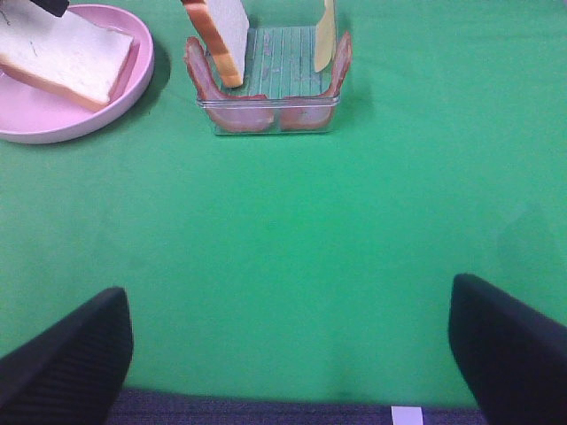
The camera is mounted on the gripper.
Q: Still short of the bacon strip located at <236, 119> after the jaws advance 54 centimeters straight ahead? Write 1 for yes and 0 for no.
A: 0
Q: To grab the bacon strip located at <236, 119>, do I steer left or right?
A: left
